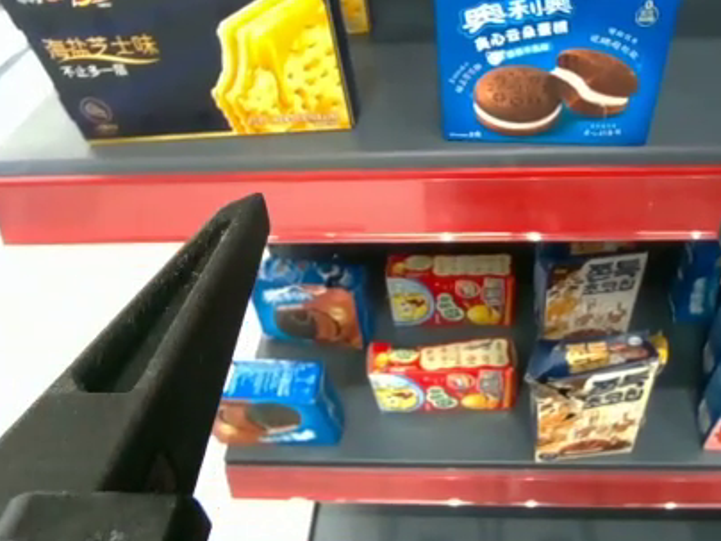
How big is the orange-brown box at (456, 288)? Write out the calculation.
Physical size ≈ 14.7 cm
Edge pixels: (388, 290), (513, 288)
Size in the image = √((513 − 388)² + (290 − 288)²) = 125 px
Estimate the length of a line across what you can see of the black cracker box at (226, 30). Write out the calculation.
Physical size ≈ 16.1 cm
Edge pixels: (29, 41), (341, 24)
Size in the image = √((341 − 29)² + (41 − 24)²) = 312 px
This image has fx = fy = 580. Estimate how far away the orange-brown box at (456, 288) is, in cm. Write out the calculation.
Distance from the camera = focal length × physical size / size in the image = 580 × 14.7 / 125 = 68.2 cm
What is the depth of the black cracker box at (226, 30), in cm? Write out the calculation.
Distance from the camera = focal length × physical size / size in the image = 580 × 16.1 / 312 = 29.9 cm
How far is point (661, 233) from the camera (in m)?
0.32
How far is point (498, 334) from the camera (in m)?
0.71
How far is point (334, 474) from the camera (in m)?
0.62
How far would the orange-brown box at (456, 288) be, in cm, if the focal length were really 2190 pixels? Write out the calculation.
Distance from the camera = focal length × physical size / size in the image = 2190 × 14.7 / 125 = 257.5 cm
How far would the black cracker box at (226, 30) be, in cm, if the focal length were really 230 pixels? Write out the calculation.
Distance from the camera = focal length × physical size / size in the image = 230 × 16.1 / 312 = 11.9 cm
